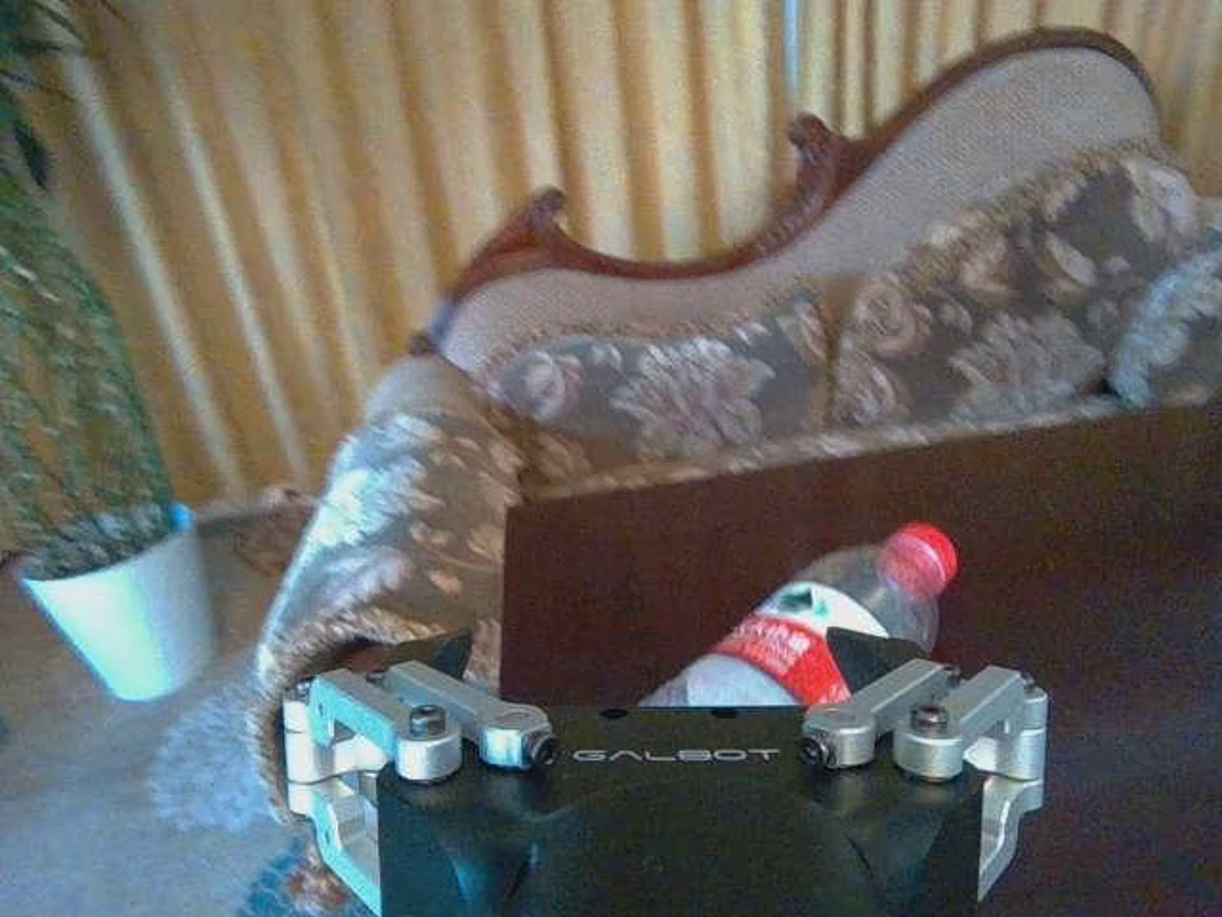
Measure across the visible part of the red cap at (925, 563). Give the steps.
Actual span: about 3.1 cm
Endpoints: (892, 537), (948, 580)
Span in pixels = sqrt((948 - 892)^2 + (580 - 537)^2) = 71 px
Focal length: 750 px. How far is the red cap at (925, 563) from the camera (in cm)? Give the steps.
Distance = focal length * actual span / span in pixels = 750 * 3.1 / 71 = 32.7 cm
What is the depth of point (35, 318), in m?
1.362
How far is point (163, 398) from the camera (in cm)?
210.0
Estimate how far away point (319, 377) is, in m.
2.167
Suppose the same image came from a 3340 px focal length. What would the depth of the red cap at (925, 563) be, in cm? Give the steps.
Distance = focal length * actual span / span in pixels = 3340 * 3.1 / 71 = 145.8 cm
